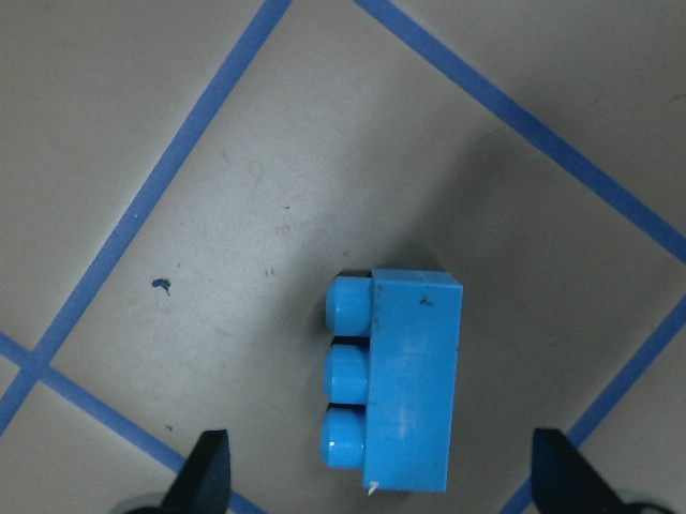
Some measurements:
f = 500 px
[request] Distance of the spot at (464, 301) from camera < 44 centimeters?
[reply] yes
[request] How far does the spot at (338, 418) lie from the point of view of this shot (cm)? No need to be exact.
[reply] around 23 centimeters
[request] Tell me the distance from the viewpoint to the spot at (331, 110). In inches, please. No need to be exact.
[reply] around 9 inches
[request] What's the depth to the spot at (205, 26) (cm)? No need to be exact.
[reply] around 22 centimeters
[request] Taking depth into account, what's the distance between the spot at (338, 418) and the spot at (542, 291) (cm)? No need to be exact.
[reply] around 11 centimeters
